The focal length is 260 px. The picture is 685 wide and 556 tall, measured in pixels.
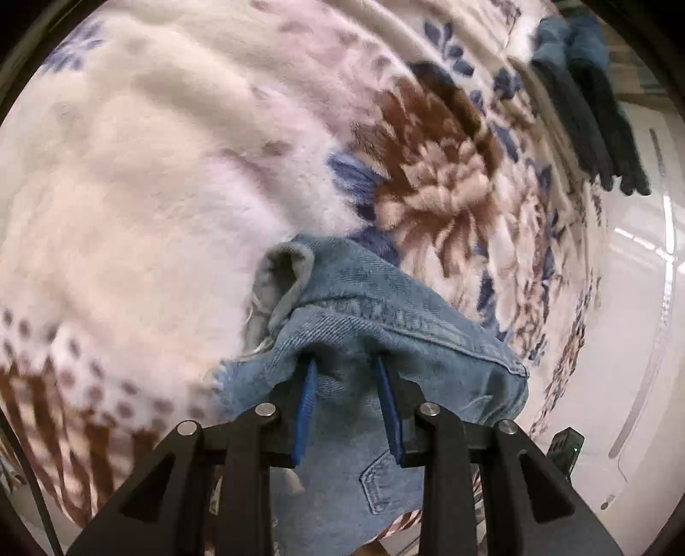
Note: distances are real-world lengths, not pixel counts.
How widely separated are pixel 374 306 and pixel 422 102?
0.153 metres

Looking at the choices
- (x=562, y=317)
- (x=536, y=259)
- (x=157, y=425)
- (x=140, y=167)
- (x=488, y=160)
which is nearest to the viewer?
(x=140, y=167)

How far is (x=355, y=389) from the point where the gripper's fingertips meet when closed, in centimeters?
1.9

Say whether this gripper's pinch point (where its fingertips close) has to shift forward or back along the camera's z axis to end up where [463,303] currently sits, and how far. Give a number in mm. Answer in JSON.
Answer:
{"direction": "forward", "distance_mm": 72}

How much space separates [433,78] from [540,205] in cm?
21.2

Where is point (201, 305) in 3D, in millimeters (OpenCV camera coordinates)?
(-71, 8, 115)

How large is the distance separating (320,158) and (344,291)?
7.3 cm

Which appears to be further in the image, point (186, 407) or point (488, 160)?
point (488, 160)

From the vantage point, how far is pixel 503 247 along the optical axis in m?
0.216

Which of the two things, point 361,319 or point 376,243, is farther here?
point 376,243

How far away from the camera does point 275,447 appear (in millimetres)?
61

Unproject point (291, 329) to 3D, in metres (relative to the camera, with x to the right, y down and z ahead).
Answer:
(-0.022, 0.017, 0.105)

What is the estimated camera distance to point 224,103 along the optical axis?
9.4 centimetres

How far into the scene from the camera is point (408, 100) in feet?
0.468

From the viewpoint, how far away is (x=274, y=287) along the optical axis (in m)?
0.129

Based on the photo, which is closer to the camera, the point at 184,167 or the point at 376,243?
the point at 184,167

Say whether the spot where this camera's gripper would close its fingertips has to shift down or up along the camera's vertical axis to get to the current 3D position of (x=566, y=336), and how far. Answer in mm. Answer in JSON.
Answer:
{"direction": "down", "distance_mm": 73}

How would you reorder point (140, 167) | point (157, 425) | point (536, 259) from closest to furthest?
point (140, 167) → point (157, 425) → point (536, 259)

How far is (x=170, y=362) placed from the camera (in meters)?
0.111

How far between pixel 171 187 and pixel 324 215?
81mm

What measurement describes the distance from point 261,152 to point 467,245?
6.41 inches

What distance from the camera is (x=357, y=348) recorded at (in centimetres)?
10.9

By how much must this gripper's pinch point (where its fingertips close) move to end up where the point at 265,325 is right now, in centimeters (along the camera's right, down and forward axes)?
(-4.1, -1.6, -0.1)

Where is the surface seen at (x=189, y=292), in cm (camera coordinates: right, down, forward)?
(-7.6, 0.2, 11.0)

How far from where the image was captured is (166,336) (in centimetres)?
10.8

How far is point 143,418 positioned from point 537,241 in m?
0.413

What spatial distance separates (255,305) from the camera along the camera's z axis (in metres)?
0.127
